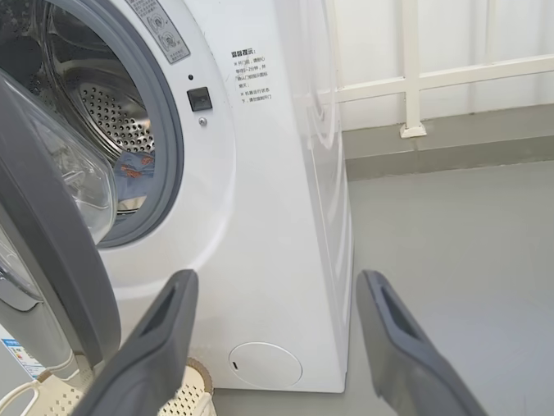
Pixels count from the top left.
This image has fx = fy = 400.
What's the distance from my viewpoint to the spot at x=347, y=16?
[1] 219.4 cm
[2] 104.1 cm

[2]

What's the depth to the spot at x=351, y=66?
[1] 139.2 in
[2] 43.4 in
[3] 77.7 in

[2]

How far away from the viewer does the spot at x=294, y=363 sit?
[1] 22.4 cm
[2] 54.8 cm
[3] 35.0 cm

[2]

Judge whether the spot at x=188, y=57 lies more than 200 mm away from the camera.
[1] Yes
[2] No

[1]

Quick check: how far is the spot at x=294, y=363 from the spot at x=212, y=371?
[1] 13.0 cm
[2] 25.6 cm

[1]

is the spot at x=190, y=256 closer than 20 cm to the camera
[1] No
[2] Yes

[1]

